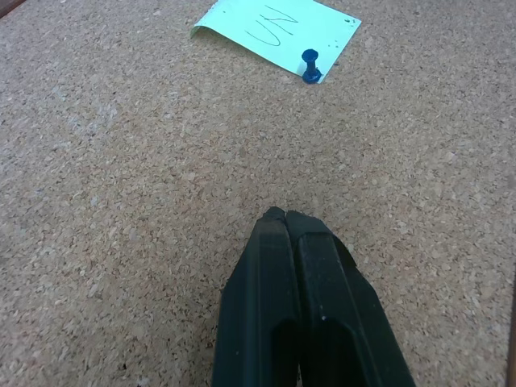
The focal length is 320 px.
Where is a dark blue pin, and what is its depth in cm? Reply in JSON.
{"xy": [310, 66], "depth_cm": 13.7}
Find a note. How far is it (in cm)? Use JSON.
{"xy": [276, 27], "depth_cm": 16.1}
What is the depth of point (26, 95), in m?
0.144
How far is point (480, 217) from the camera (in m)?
0.108
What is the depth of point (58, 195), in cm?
11.8
